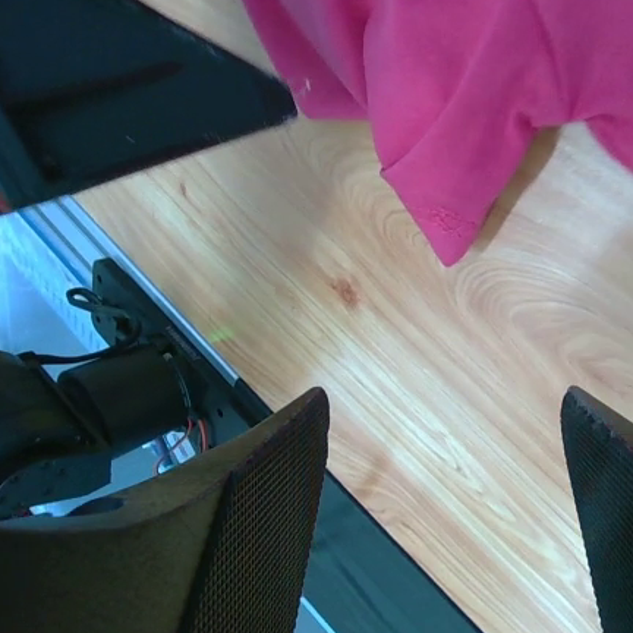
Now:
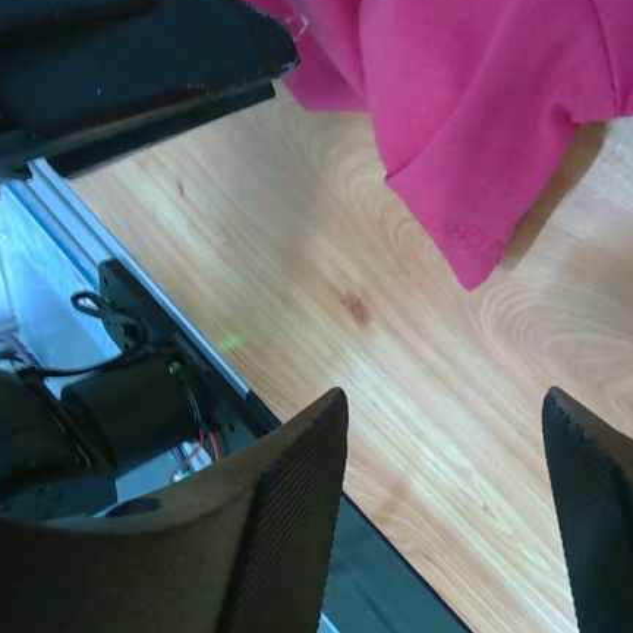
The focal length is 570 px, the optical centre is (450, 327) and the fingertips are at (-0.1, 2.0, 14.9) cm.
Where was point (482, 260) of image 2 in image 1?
[459, 240]
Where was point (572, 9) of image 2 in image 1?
[530, 39]
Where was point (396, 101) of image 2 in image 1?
[393, 107]
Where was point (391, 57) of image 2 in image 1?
[389, 75]
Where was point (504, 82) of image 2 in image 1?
[479, 96]
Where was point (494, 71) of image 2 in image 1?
[471, 87]
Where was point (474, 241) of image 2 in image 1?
[452, 223]
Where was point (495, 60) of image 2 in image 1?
[472, 79]
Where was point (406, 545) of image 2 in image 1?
[385, 514]
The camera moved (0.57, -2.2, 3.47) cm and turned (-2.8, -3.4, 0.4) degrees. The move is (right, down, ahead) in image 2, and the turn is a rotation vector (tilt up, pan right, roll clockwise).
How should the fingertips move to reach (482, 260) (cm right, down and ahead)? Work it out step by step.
In image 1: (459, 240)
Lens distortion: small
With the camera's turn undone = (459, 240) rotated by (2.8, 3.4, -0.4) degrees = (492, 211)
Disparity in y = 211 - 260 = -49 px
Pixels from centre = 211 - 327 = -116 px
Depth = (focal length × move down - pixels from centre × move ahead) / disparity = (570 × (-2.2) - (-116) × 3.47) / (-49) = (-1254 - (-402.52)) / (-49) = -851.48 / (-49) = 17.4 cm
Right of the camera = (x - centre x) × depth / focal length = (482 - 450) × 17.4 / 570 = 1.0 cm
Down from the camera = (y - centre y) × depth / focal length = (260 - 327) × 17.4 / 570 = -2.0 cm
From the fingertips = (right, down, depth) - fingertips = (1.0, -2.0, 17.4) - (-0.1, 2.0, 14.9) = (1.1, -4.0, 2.5) cm
Between the fingers? no
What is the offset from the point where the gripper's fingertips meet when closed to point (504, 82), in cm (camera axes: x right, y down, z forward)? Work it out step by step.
In image 1: (479, 96)
Lens distortion: small
With the camera's turn undone = (479, 96) rotated by (2.8, 3.4, -0.4) degrees = (512, 61)
Disparity in y = 61 - 82 = -21 px
Pixels from centre = 61 - 327 = -266 px
Depth = (focal length × move down - pixels from centre × move ahead) / disparity = (570 × (-2.2) - (-266) × 3.47) / (-21) = (-1254 - (-923.02)) / (-21) = -330.98 / (-21) = 15.8 cm
Right of the camera = (x - centre x) × depth / focal length = (504 - 450) × 15.8 / 570 = 1.5 cm
Down from the camera = (y - centre y) × depth / focal length = (82 - 327) × 15.8 / 570 = -6.8 cm
From the fingertips = (right, down, depth) - fingertips = (1.5, -6.8, 15.8) - (-0.1, 2.0, 14.9) = (1.6, -8.8, 0.9) cm
Between the fingers? no
